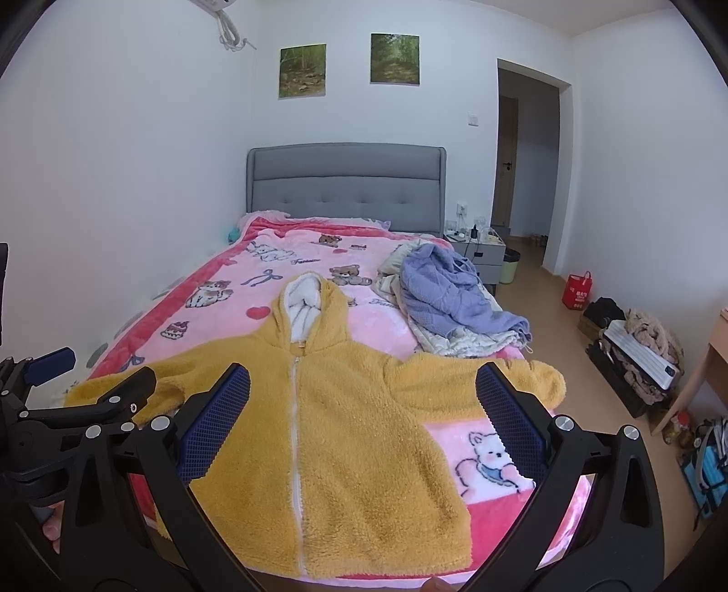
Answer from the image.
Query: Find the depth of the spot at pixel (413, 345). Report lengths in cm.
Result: Estimated at 78.5 cm.
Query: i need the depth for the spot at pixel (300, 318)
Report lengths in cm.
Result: Approximately 80.6 cm.
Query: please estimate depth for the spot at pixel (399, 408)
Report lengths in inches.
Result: 19.3 in.
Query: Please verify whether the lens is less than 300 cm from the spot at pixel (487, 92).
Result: Yes.
